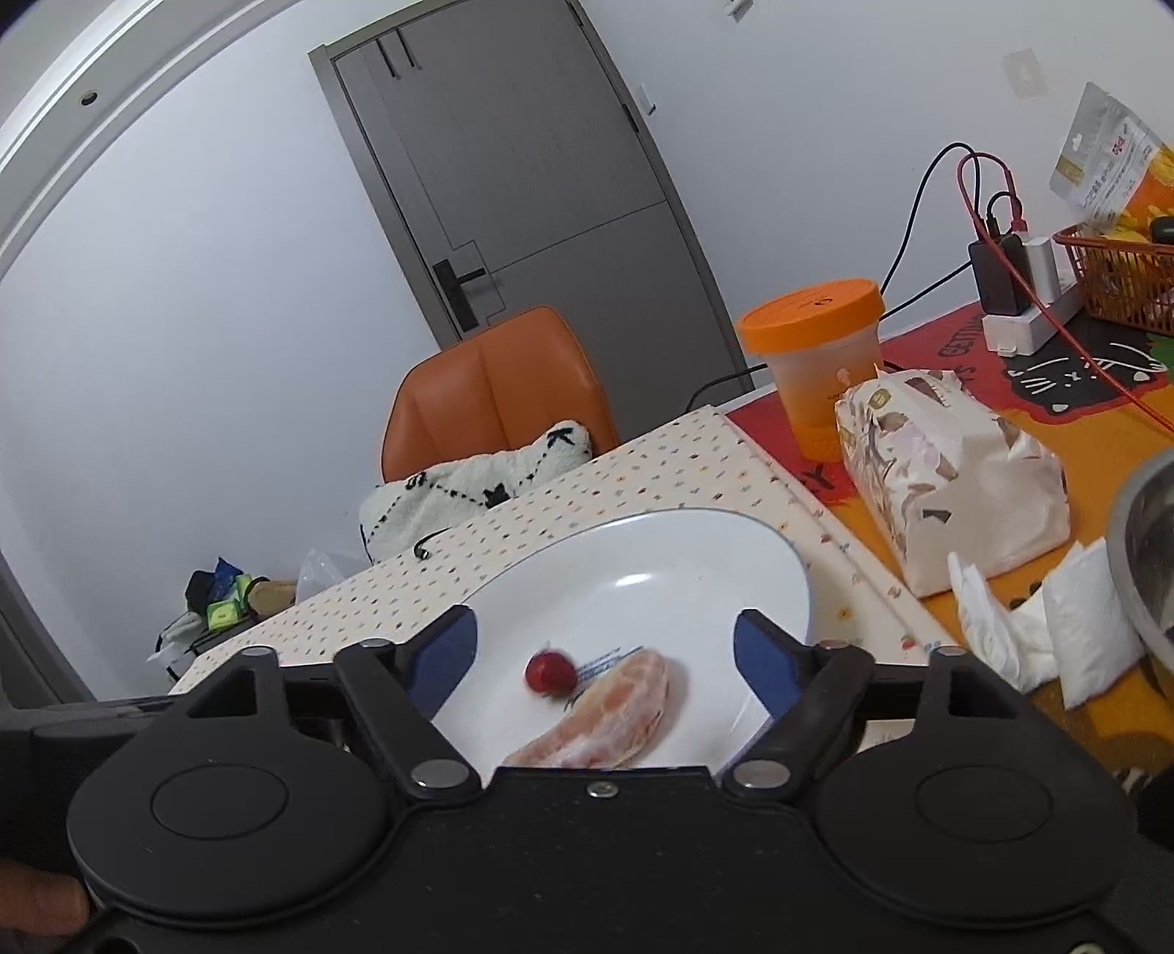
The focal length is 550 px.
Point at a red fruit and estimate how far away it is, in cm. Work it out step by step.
Pixel: (552, 674)
Edge pixels: (525, 669), (577, 677)
Apparent size = sqrt((577 - 525)^2 + (677 - 669)^2) = 53 px
True size ≈ 2.4 cm
Depth = focal length * true size / apparent size = 550 * 2.4 / 53 = 24.9 cm
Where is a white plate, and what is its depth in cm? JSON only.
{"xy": [666, 581], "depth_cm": 27.4}
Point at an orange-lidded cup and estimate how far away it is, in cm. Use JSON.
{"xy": [817, 339], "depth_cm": 29.0}
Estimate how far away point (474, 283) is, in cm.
150.4
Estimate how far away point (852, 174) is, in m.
0.736
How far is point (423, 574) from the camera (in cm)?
45.7
